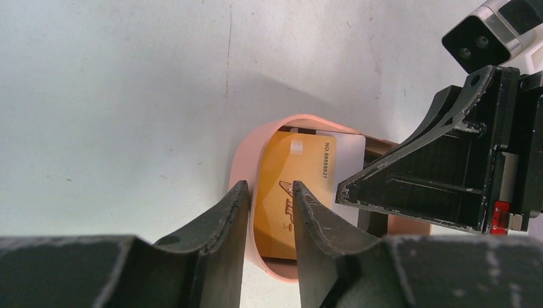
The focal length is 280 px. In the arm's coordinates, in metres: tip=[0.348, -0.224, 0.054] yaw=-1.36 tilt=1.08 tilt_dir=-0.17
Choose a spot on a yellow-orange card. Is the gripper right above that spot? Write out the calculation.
Yellow-orange card: at (298, 157)
Spot straight below the gripper: (231, 185)
Gap right in the image ≈ 0.038 m
Gap up in the image ≈ 0.019 m
Image right, in the arm's axes = (cos(yaw), sin(yaw)) = (cos(-1.36), sin(-1.36)) = (0.209, -0.978)
Image up, in the arm's axes = (-sin(yaw), cos(yaw)) = (0.978, 0.209)
Move = gap right × image right + gap up × image up = 0.038 × (0.209, -0.978) + 0.019 × (0.978, 0.209) = (0.027, -0.033) m
Target = tip + move = (0.348, -0.224) + (0.027, -0.033) = (0.375, -0.257) m
Distance to move = √(0.027² + (-0.033)²) = 0.043 m
Lined up (within 0.02 m)? 0.043 ≥ 0.02, so no
